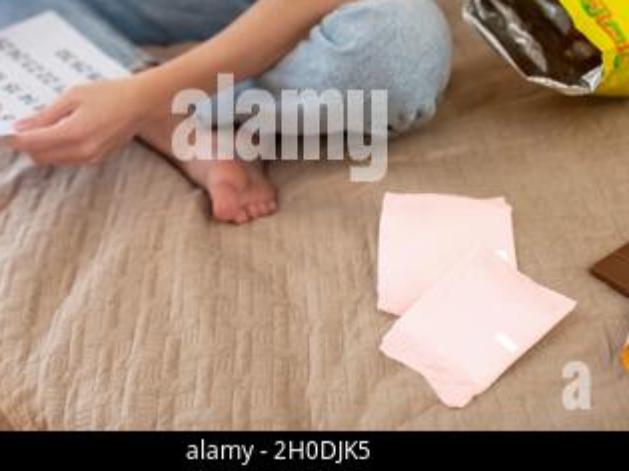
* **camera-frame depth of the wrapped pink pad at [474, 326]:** 109 cm
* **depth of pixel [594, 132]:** 125 cm
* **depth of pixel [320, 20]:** 127 cm
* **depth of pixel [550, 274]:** 112 cm
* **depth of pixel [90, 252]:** 123 cm
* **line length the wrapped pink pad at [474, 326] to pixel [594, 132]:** 29 cm
